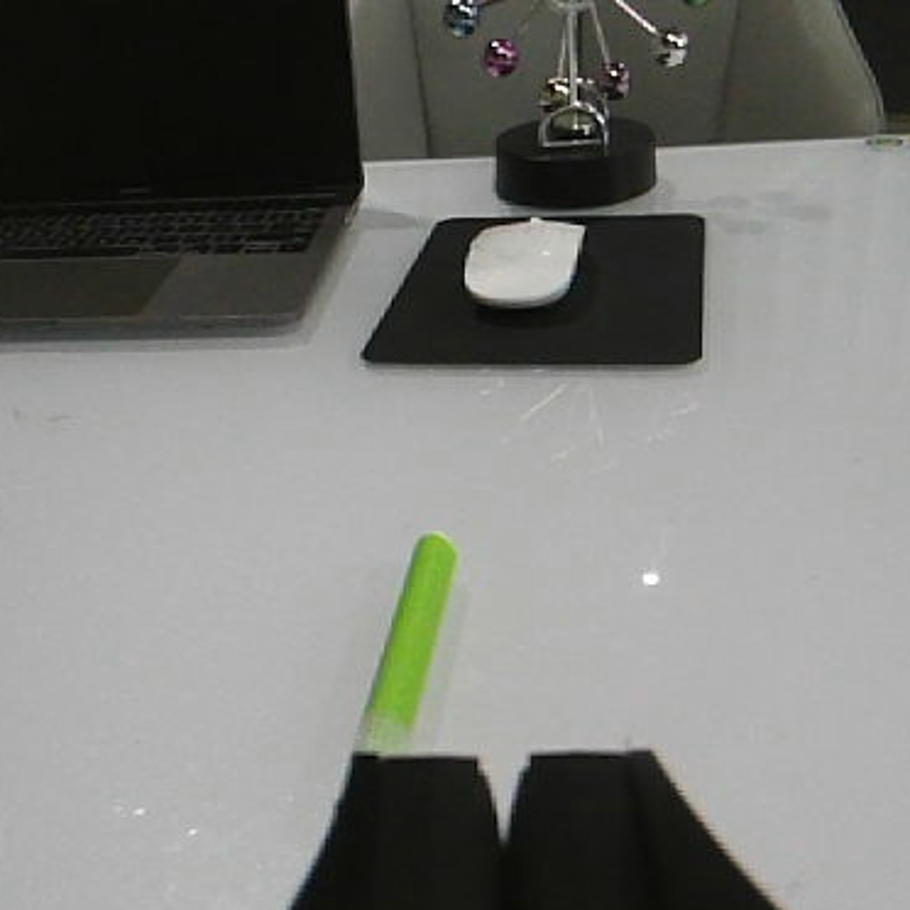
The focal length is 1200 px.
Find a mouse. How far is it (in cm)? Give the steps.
Pixel: (522, 265)
Edges: (466, 262), (576, 262)
Span in pixels = 576 - 466 = 110 px
True span ≈ 5.7 cm
Distance from the camera = focal length · true span / span in pixels = 1200 · 5.7 / 110 = 62.2 cm
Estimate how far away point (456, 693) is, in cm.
37.2
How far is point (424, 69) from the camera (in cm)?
100.9
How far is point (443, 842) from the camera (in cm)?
10.1
